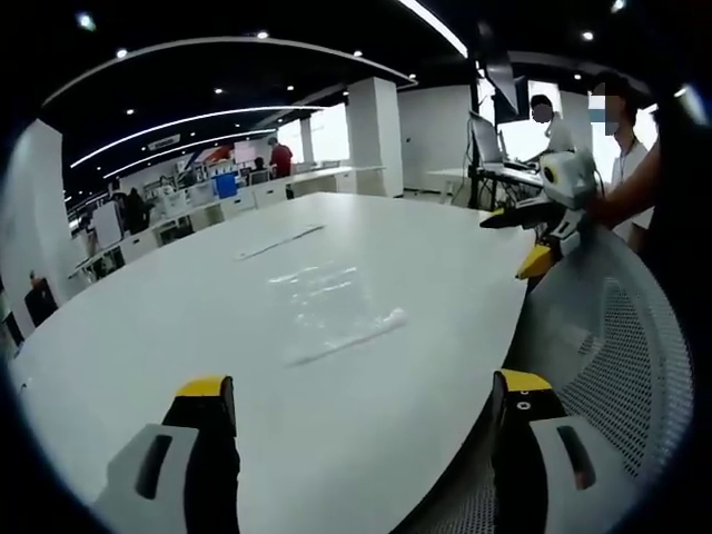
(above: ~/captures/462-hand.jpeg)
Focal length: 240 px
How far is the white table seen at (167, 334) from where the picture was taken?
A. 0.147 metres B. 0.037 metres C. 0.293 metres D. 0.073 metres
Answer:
C
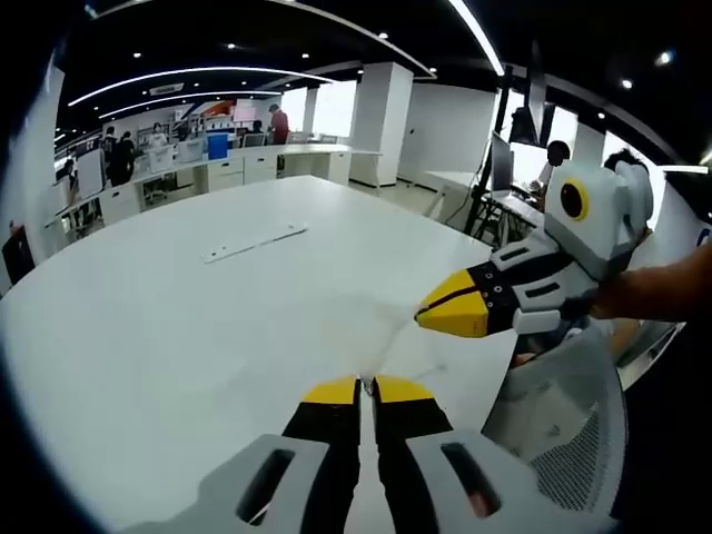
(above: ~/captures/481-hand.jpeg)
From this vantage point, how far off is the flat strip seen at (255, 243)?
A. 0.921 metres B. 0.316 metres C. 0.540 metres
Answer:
C
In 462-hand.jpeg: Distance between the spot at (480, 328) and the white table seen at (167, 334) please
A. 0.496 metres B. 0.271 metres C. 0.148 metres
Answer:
A
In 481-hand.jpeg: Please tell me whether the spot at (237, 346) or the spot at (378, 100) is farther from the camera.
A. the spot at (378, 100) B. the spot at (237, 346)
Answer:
A
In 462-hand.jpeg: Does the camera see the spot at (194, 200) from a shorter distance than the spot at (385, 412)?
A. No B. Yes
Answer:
A
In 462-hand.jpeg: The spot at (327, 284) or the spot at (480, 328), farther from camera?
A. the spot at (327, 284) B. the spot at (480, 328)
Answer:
A
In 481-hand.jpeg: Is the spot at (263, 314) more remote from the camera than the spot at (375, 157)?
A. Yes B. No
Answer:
B
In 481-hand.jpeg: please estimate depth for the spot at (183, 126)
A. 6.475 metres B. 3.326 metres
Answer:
B
